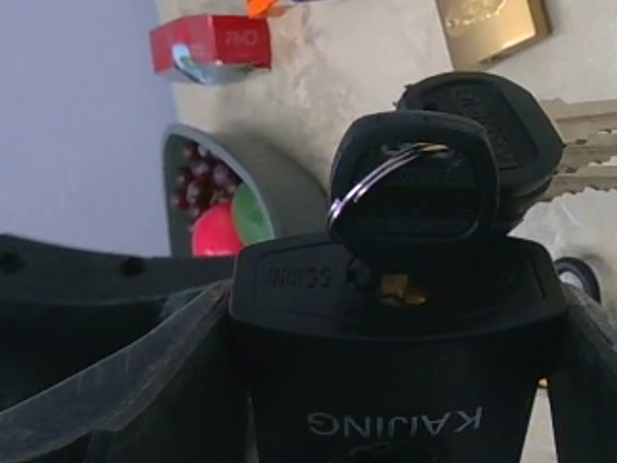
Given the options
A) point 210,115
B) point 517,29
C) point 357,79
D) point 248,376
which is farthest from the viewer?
point 210,115

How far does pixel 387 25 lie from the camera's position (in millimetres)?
463

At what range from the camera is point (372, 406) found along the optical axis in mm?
129

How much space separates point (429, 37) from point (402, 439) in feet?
1.100

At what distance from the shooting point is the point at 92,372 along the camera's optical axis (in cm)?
10.2

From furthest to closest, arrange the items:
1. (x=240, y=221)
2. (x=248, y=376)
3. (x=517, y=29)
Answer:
(x=240, y=221) → (x=517, y=29) → (x=248, y=376)

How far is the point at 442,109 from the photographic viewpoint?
131mm

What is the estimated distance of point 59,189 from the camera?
0.835 meters

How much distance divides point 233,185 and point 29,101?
30.1 centimetres

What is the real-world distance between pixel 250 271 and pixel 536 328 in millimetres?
50

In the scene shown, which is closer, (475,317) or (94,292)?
(475,317)

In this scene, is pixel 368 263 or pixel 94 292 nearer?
pixel 368 263

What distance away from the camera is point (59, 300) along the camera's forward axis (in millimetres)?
201

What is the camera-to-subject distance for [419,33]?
1.427 ft

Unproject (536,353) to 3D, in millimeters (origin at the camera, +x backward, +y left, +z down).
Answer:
(-126, -39, 21)

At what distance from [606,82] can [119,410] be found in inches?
11.47

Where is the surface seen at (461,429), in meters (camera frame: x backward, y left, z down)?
(-0.132, -0.027, 0.035)

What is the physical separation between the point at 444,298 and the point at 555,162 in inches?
1.17

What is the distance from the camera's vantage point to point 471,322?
0.121 m

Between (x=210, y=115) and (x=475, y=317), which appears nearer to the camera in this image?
(x=475, y=317)

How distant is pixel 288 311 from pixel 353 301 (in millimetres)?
11

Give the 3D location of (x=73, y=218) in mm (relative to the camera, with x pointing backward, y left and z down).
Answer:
(-841, 249, -15)

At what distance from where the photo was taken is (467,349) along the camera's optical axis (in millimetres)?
121
